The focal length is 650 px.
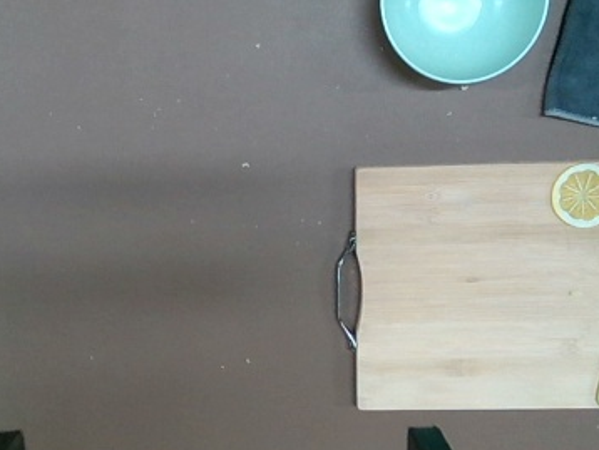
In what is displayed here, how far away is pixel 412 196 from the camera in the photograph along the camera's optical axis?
0.599 metres

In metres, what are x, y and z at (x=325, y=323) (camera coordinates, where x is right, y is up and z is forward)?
(0.024, -0.095, 0.630)

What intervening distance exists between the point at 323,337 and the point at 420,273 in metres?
0.111

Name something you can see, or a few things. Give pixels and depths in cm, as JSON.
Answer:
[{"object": "cutting board", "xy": [526, 283], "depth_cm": 61.5}]

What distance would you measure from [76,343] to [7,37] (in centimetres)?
29.9

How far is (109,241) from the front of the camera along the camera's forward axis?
0.610m

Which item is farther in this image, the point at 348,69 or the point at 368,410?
the point at 368,410

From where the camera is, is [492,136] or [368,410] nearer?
[492,136]

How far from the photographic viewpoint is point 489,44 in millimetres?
558

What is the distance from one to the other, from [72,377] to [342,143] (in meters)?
0.352

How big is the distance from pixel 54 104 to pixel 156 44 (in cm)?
11.1

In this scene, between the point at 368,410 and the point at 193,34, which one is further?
the point at 368,410

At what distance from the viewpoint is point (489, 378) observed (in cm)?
63.6

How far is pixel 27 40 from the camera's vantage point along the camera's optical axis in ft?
1.868

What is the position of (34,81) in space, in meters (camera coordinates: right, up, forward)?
(-0.244, 0.132, 0.577)

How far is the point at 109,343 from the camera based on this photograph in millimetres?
632

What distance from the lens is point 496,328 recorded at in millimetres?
625

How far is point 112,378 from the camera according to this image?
2.099ft
